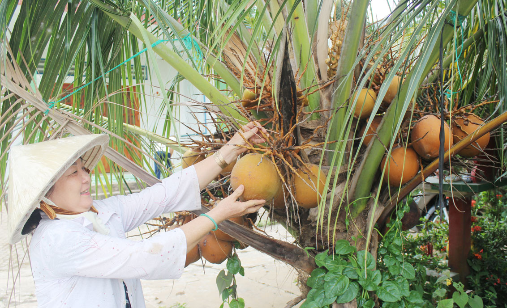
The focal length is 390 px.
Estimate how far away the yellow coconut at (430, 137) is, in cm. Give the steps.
Edges: (422, 117), (447, 150)
Actual size ≈ 15.2 cm
Apparent size = √((447 − 422)² + (150 − 117)²) = 41 px
Depth = focal length × actual size ÷ apparent size = 390 × 15.2 ÷ 41 = 144.6 cm
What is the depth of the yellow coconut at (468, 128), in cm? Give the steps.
Edges: (470, 113), (470, 157)
Actual size ≈ 16.4 cm
Apparent size = 157 − 113 = 44 px
Depth = focal length × actual size ÷ apparent size = 390 × 16.4 ÷ 44 = 145.4 cm
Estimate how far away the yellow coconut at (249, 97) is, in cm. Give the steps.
Edges: (246, 88), (246, 107)
Actual size ≈ 7.0 cm
Apparent size = 107 − 88 = 19 px
Depth = focal length × actual size ÷ apparent size = 390 × 7.0 ÷ 19 = 143.7 cm
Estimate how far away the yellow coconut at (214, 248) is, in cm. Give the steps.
Edges: (199, 243), (229, 256)
Actual size ≈ 14.7 cm
Apparent size = √((229 − 199)² + (256 − 243)²) = 33 px
Depth = focal length × actual size ÷ apparent size = 390 × 14.7 ÷ 33 = 173.7 cm
